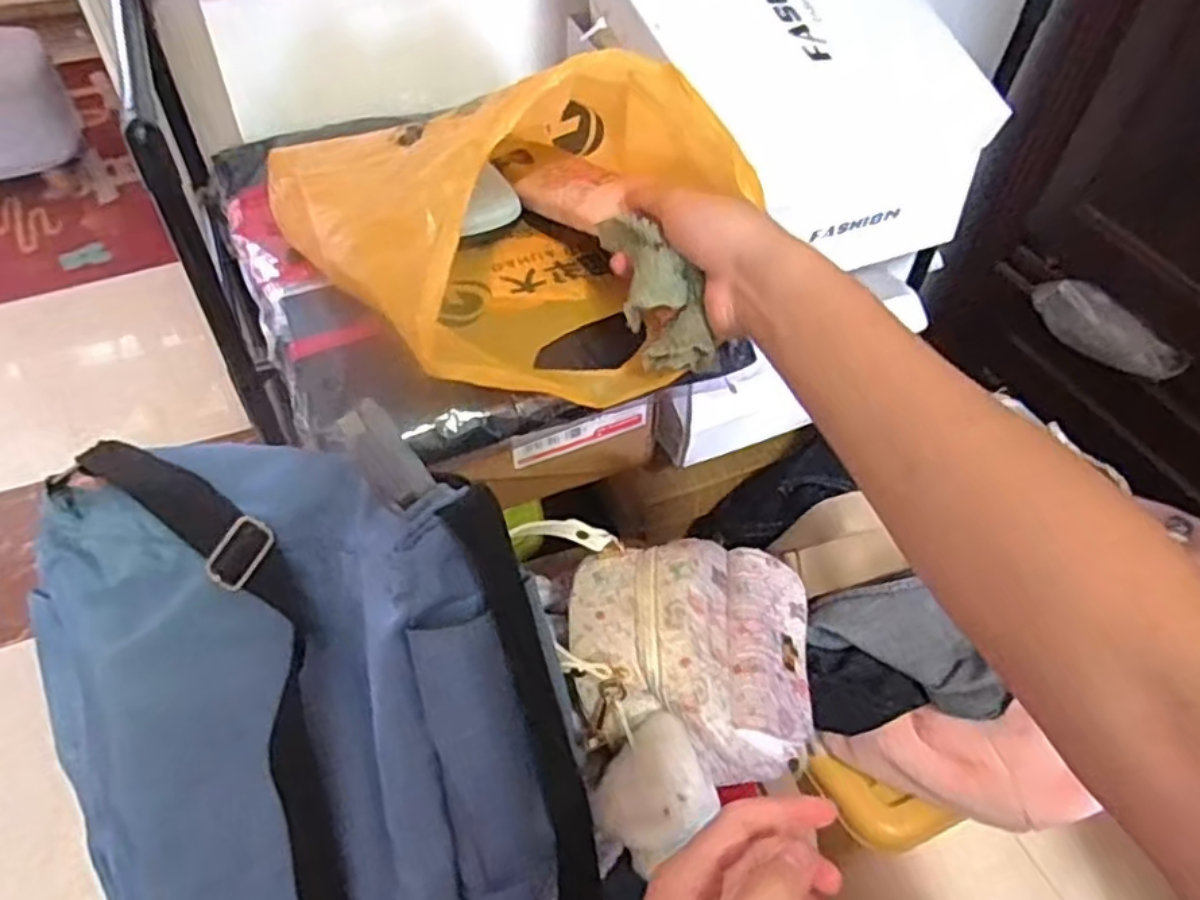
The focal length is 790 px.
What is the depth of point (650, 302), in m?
0.427
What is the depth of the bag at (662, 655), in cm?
54.3
